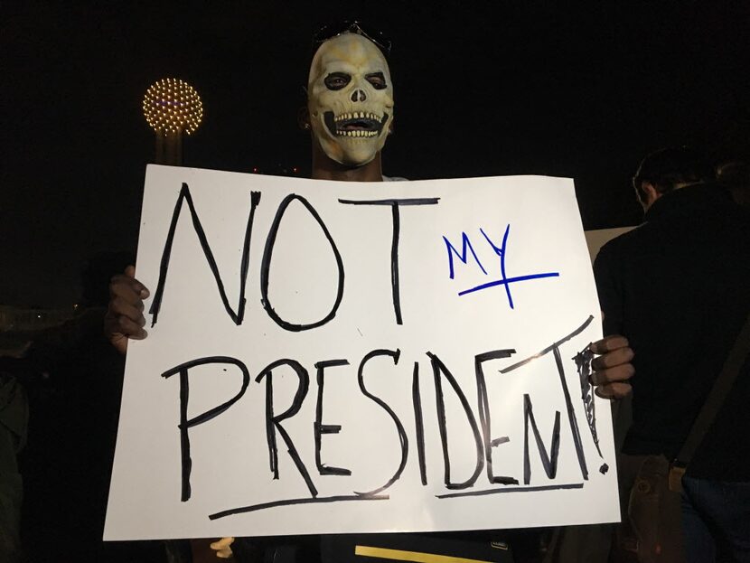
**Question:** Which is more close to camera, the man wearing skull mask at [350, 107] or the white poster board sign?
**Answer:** the white poster board sign

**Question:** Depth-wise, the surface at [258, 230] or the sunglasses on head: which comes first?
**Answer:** the surface at [258, 230]

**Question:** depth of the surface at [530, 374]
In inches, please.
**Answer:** around 37.3 inches

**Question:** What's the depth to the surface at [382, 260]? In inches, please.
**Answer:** around 38.1 inches

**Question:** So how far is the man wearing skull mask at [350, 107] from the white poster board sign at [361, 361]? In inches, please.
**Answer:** around 21.4 inches

